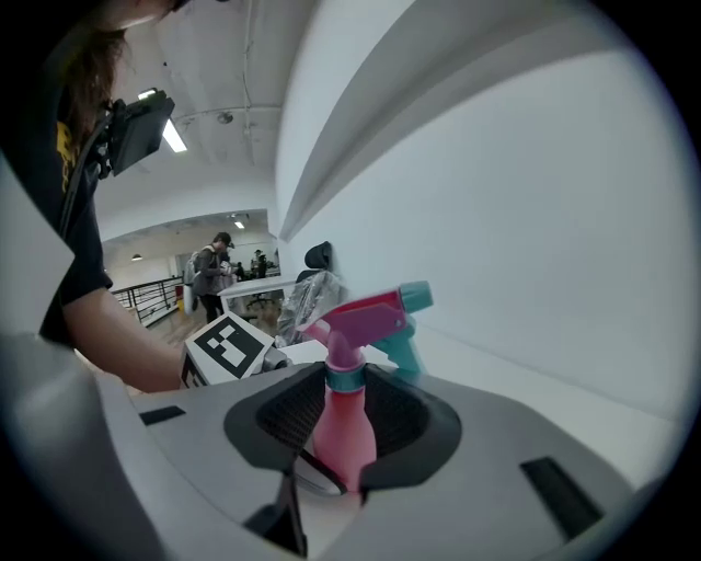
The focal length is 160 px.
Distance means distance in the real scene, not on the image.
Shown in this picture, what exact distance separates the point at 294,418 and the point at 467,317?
0.403 meters

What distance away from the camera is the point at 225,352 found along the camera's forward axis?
0.123 m

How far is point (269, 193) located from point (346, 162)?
10.238 feet

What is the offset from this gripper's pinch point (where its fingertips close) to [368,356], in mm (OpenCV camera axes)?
(55, 111, 246)

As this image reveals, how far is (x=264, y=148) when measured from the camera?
2.308 metres

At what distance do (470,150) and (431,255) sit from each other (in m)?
0.261

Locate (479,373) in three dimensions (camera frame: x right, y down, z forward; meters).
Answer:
(0.251, 0.170, 0.242)

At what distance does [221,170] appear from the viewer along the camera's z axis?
8.189 feet

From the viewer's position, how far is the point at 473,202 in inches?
10.65

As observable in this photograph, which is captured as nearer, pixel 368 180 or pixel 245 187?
pixel 368 180

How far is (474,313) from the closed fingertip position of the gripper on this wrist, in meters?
0.360

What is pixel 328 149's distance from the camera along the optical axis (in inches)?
24.21

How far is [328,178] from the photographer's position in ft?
2.902

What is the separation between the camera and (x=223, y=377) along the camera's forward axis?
10.6 cm

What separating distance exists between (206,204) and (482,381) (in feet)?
13.473

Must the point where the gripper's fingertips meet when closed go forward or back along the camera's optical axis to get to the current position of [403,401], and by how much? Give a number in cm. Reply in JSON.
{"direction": "back", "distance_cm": 3.6}

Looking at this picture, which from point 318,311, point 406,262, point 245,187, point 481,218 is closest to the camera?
point 481,218

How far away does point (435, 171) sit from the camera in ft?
1.078

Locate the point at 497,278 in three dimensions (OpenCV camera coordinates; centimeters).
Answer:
(29.6, -0.9, 25.9)

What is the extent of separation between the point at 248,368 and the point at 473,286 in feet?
1.361

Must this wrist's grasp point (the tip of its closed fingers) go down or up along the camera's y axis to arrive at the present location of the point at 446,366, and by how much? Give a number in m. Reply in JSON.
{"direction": "down", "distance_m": 0.113}

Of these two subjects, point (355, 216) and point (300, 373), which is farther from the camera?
point (355, 216)

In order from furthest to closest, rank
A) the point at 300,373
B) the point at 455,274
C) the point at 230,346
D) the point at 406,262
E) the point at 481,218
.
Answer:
the point at 406,262
the point at 455,274
the point at 481,218
the point at 230,346
the point at 300,373

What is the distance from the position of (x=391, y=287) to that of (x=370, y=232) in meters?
0.229

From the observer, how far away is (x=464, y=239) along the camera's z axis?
0.309m

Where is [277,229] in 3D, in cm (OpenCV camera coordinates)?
(-142.9, -111.6, 317.6)
